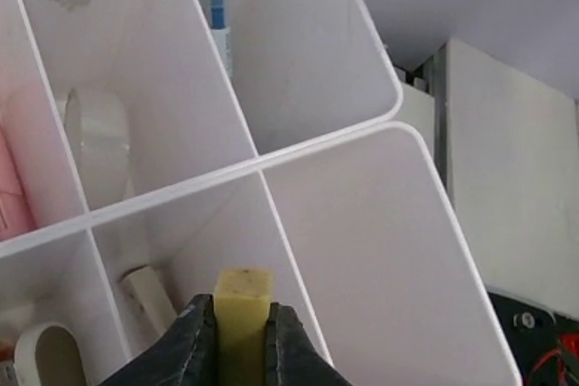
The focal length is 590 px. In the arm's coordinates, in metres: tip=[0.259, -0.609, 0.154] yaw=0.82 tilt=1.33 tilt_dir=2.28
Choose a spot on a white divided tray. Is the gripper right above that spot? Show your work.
White divided tray: pixel (272, 169)
Spot straight below the gripper: (243, 315)
Offset right in the image: about 0.012 m
Offset up in the image: about 0.052 m
Image right, in the arm's axes = (cos(yaw), sin(yaw)) = (cos(0.82), sin(0.82)) = (0.682, 0.731)
Image up, in the arm's axes = (-sin(yaw), cos(yaw)) = (-0.731, 0.682)
Move = offset right * image right + offset up * image up = 0.012 * (0.682, 0.731) + 0.052 * (-0.731, 0.682) = (-0.030, 0.044) m
Target = tip + move = (0.259, -0.609) + (-0.030, 0.044) = (0.229, -0.565) m
Distance to move = sqrt((-0.030)^2 + 0.044^2) = 0.053 m
Lined up (within 0.02 m)? 0.053 >= 0.02, so no
